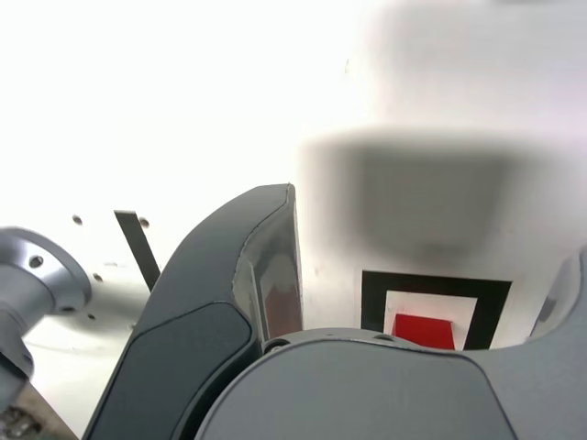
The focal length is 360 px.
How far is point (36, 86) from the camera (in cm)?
23.1
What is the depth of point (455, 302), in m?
0.253
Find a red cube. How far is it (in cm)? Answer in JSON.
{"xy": [424, 331], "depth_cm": 26.3}
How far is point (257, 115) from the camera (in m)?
0.208
